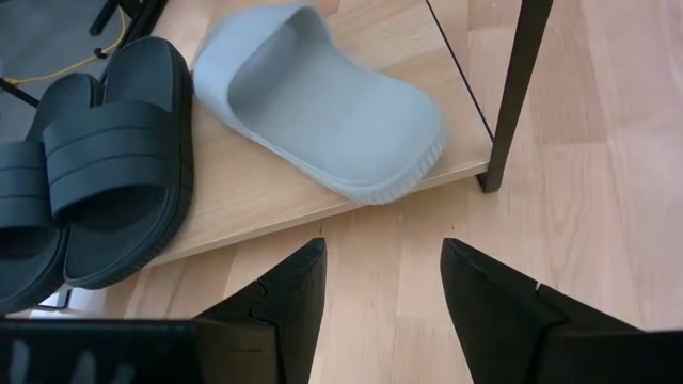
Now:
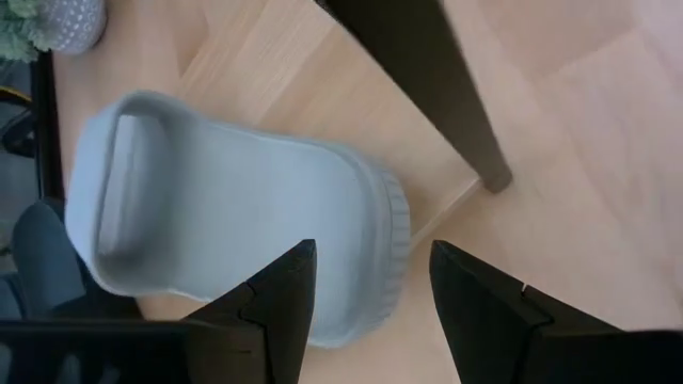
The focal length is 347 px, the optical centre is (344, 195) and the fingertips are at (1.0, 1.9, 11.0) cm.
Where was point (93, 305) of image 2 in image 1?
[171, 124]
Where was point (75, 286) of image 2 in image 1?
[162, 103]
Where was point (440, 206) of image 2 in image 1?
[452, 168]
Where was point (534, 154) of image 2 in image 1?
[517, 183]
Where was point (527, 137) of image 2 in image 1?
[519, 172]
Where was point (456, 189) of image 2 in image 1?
[469, 162]
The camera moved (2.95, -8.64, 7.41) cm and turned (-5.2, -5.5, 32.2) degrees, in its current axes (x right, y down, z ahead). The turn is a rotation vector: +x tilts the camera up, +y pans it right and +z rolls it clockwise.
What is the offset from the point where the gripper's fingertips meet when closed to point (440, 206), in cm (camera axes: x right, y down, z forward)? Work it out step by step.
In image 1: (452, 168)
Lens distortion: small
With the camera's turn undone = (452, 168) rotated by (5.2, 5.5, -32.2) degrees = (448, 70)
Shift in y = 70 − 206 = -136 px
Pixels from centre = 70 − 195 = -125 px
Depth = (focal length × move down − pixels from centre × move ahead) / shift = (347 × (-8.64) − (-125) × 7.41) / (-136) = (-2998.08 − (-926.25)) / (-136) = -2071.83 / (-136) = 15.2 cm
Right of the camera = (x − centre x) × depth / focal length = (440 − 344) × 15.2 / 347 = 4.2 cm
Down from the camera = (y − centre y) × depth / focal length = (206 − 195) × 15.2 / 347 = 0.5 cm
From the fingertips = (right, down, depth) − fingertips = (4.2, 0.5, 15.2) − (1.0, 1.9, 11.0) = (3.2, -1.4, 4.2) cm
Would closing now pinch that exact spot? no
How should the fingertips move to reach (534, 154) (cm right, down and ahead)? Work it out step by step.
In image 1: (517, 183)
Lens distortion: small
With the camera's turn undone = (517, 183) rotated by (5.2, 5.5, -32.2) degrees = (518, 45)
Shift in y = 45 − 154 = -109 px
Pixels from centre = 45 − 195 = -150 px
Depth = (focal length × move down − pixels from centre × move ahead) / shift = (347 × (-8.64) − (-150) × 7.41) / (-109) = (-2998.08 − (-1111.5)) / (-109) = -1886.58 / (-109) = 17.3 cm
Right of the camera = (x − centre x) × depth / focal length = (534 − 344) × 17.3 / 347 = 9.5 cm
Down from the camera = (y − centre y) × depth / focal length = (154 − 195) × 17.3 / 347 = -2.0 cm
From the fingertips = (right, down, depth) − fingertips = (9.5, -2.0, 17.3) − (1.0, 1.9, 11.0) = (8.5, -3.9, 6.3) cm
Would closing now pinch that exact spot? no
